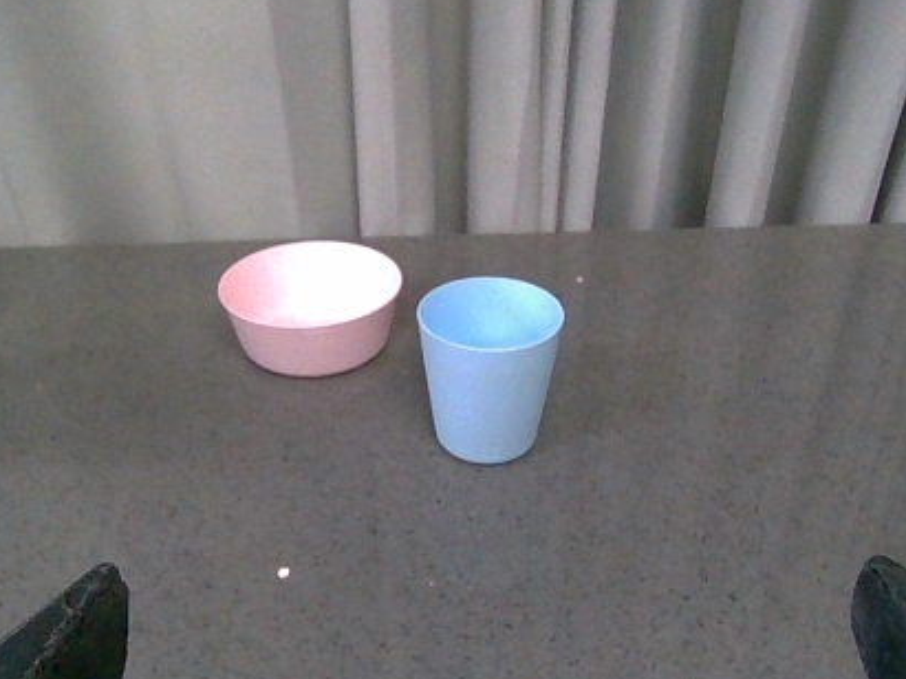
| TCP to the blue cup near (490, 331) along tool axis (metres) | 0.380 |
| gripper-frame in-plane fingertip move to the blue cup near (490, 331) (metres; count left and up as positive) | -0.034, -0.157 |
